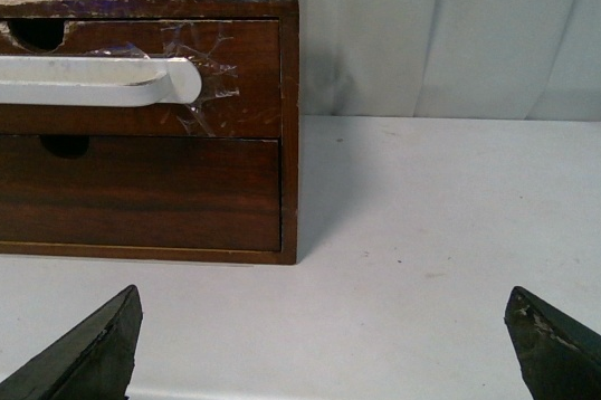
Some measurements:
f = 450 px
Distance from the fingertips to the drawer at column 21, row 192: 343mm.
